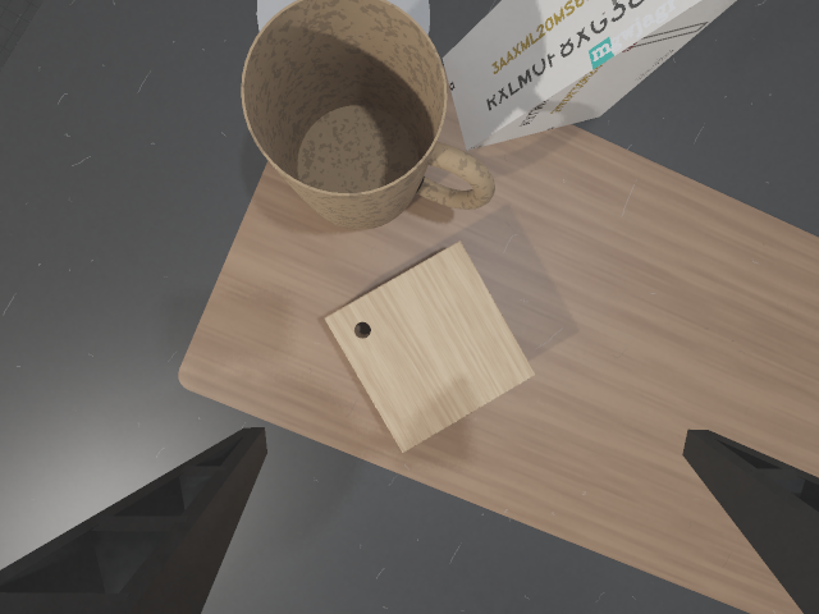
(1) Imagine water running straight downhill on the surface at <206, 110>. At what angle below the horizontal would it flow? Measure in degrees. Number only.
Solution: 0
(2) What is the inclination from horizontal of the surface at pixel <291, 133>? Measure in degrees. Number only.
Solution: 88
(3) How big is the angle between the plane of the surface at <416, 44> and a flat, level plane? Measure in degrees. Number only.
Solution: 90
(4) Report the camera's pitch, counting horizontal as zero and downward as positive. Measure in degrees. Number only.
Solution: 87
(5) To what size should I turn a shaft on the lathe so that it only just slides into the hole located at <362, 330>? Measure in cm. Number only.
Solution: 0.9
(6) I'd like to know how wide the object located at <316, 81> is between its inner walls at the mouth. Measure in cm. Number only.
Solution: 7.5
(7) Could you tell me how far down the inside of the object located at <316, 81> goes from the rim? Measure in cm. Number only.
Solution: 9.4
